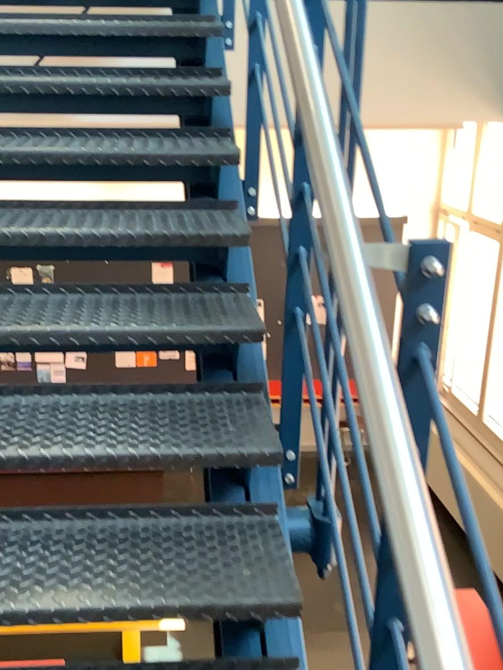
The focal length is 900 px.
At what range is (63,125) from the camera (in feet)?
8.90

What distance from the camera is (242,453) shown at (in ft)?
6.05

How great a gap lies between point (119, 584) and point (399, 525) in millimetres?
954

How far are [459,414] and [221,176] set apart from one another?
1.59m

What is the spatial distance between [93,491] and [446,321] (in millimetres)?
889

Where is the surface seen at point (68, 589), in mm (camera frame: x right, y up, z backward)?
(-331, -459, -1590)

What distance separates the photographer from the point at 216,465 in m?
1.88

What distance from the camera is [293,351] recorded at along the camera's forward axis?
1892 mm

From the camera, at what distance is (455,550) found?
0.95 metres

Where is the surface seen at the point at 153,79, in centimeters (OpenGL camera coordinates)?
(-32, 82, -294)

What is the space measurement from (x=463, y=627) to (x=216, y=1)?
282 cm

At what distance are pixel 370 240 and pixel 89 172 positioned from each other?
1434mm

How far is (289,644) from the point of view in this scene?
1682 mm

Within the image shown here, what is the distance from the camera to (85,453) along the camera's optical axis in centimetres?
178

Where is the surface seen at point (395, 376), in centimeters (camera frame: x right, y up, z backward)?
(19, -5, -118)

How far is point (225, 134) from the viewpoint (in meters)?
2.75

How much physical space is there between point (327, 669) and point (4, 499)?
0.72 m

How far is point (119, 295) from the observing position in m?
2.18
